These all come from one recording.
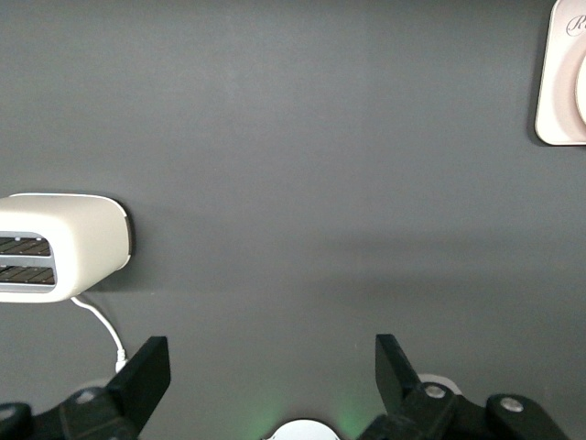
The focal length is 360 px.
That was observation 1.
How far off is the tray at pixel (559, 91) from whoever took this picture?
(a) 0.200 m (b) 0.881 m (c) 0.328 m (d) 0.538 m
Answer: d
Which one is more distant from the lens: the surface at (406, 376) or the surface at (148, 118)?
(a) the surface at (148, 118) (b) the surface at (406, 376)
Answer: a
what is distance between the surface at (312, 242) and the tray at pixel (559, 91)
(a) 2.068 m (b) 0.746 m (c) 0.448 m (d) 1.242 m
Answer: c
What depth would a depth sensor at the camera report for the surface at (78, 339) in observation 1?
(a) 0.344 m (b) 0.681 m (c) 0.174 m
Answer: b
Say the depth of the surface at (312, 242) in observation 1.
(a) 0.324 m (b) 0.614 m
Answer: b
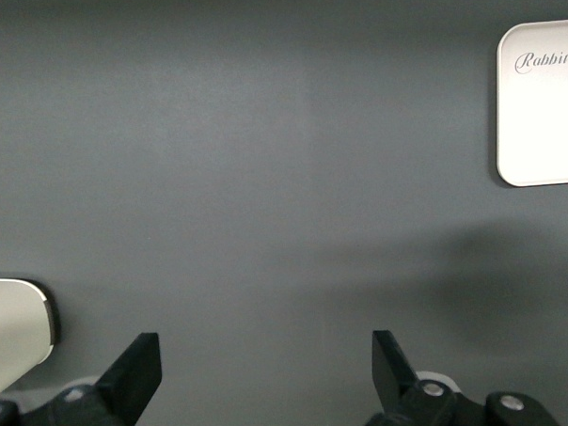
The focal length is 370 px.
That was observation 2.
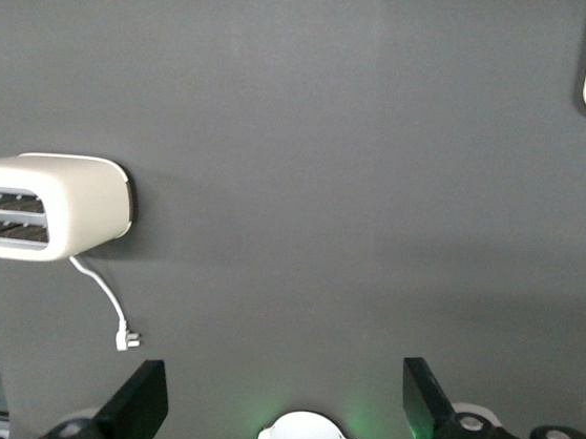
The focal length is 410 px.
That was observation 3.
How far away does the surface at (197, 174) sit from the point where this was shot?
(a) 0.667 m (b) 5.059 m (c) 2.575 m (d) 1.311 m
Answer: a
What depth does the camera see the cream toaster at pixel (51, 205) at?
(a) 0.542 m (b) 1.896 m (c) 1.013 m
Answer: a
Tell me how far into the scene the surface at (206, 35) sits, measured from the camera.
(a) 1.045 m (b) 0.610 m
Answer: b
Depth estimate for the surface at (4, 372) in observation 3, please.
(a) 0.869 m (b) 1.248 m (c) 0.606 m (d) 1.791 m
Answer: a
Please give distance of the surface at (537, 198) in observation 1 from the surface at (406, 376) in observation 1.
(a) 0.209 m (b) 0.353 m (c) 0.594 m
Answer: c
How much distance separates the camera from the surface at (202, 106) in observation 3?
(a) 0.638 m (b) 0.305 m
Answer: a
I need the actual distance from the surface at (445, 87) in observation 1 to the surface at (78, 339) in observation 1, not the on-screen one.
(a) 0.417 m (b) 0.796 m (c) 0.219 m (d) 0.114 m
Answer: b
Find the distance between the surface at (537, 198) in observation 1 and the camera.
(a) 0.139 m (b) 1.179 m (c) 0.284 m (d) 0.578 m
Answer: d
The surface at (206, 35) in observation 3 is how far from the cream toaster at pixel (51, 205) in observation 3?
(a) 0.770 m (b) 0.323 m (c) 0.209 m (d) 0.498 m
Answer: b
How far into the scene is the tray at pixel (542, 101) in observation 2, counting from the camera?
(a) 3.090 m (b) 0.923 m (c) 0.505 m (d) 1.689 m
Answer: c
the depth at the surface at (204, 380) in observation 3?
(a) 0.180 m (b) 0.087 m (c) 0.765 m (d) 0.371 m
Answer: c
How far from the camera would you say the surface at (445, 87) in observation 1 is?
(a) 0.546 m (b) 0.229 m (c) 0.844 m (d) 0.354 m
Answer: a
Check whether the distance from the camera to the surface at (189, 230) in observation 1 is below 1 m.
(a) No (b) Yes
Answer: b
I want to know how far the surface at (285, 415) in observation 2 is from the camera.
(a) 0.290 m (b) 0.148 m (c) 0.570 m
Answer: c
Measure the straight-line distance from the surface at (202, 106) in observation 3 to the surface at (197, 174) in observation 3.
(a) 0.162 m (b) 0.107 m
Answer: b
